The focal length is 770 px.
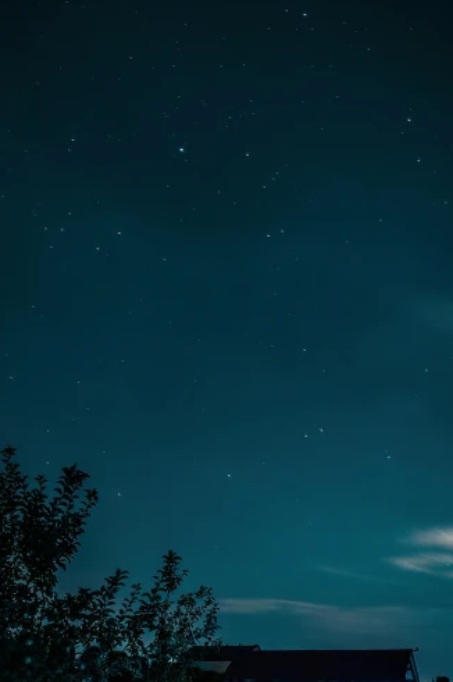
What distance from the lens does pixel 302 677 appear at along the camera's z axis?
995 inches

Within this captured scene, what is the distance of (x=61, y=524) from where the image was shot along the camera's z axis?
9364mm

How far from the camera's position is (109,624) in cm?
966

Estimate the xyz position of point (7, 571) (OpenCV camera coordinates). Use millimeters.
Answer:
(-2537, 2680, 8864)

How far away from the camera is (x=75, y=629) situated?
8900 millimetres

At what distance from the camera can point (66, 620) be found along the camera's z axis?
8.85 metres

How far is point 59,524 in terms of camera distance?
30.6ft

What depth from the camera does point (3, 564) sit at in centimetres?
887

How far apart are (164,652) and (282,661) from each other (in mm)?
13984

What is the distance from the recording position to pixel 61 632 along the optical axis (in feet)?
28.2

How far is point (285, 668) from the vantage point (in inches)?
1023

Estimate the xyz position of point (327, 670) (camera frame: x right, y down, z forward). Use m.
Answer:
(3.40, 11.11, 25.50)

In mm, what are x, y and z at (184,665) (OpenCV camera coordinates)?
(-850, 6526, 15201)
